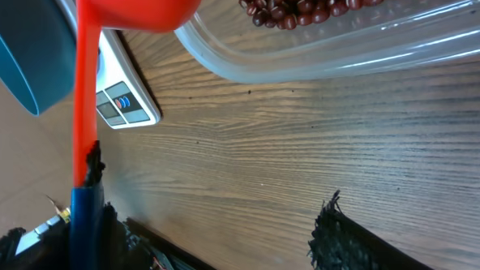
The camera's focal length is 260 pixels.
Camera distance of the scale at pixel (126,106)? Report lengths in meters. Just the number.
0.335
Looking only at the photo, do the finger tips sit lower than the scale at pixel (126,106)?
yes
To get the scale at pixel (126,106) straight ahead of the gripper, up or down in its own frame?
down
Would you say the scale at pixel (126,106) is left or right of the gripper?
left
